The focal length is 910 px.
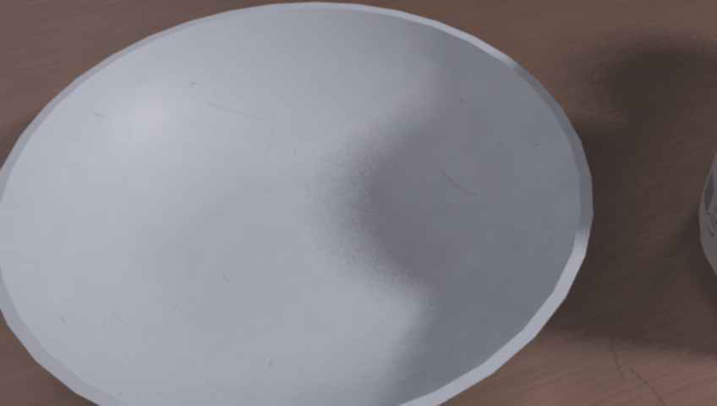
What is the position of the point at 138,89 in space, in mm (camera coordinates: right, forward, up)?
(-67, 278, 35)

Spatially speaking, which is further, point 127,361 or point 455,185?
point 455,185

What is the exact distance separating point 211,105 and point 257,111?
0.015 m

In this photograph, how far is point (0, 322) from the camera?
0.252 m

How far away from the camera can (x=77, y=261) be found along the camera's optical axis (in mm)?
245

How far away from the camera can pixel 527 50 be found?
1.072 feet

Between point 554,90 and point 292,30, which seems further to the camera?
point 554,90

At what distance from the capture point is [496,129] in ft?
0.875

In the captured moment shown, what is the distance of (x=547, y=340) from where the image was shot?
24.1cm

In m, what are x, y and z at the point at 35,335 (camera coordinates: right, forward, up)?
(-0.073, 0.205, -0.030)

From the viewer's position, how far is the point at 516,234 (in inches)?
9.68

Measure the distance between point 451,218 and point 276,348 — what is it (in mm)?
65

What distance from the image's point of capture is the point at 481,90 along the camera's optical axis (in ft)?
0.891

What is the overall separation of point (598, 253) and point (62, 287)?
0.484ft

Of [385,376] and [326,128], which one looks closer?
[385,376]

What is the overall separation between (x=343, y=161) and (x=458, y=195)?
0.040 meters

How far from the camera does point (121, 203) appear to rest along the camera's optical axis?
26.6 cm
